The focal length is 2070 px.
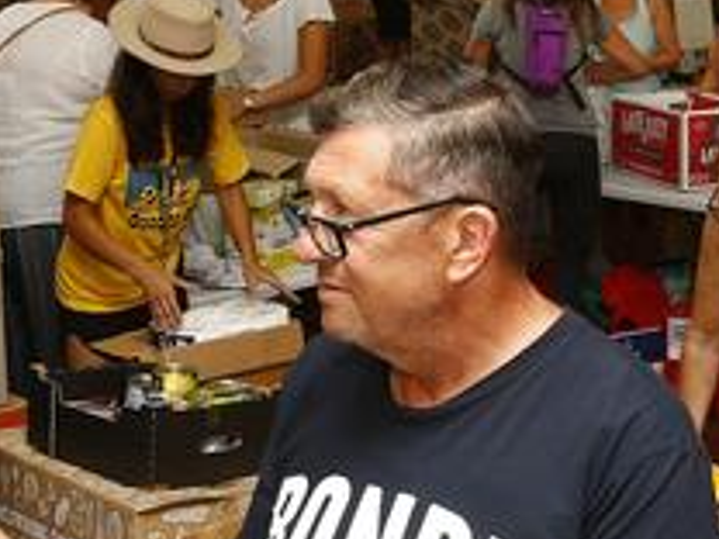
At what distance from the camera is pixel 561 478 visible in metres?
1.96

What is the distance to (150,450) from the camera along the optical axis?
3718 mm

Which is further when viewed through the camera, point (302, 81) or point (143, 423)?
point (302, 81)

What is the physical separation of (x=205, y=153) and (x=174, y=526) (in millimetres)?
1377

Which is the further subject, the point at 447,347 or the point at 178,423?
the point at 178,423

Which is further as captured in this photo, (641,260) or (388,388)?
(641,260)

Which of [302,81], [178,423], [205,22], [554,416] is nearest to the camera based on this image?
[554,416]

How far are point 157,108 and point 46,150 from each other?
1.52 ft

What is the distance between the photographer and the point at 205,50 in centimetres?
470

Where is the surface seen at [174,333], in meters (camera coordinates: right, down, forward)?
(-0.41, 0.14, 4.53)

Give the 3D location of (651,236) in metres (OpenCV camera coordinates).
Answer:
(1.05, -0.12, 7.56)

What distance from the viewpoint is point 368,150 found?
209 cm

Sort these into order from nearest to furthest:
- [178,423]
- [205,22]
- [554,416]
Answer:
1. [554,416]
2. [178,423]
3. [205,22]

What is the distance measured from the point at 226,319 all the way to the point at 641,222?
127 inches

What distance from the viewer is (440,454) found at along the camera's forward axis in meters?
2.03

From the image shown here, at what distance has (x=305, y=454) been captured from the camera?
217 centimetres

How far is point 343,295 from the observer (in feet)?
6.81

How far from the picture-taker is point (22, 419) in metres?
4.22

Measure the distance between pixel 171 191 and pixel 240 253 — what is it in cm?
47

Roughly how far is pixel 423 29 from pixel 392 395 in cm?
809

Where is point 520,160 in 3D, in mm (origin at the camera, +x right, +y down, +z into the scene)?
(163, -111, 2132)

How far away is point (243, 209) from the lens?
509 centimetres

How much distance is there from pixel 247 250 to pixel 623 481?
3197 mm
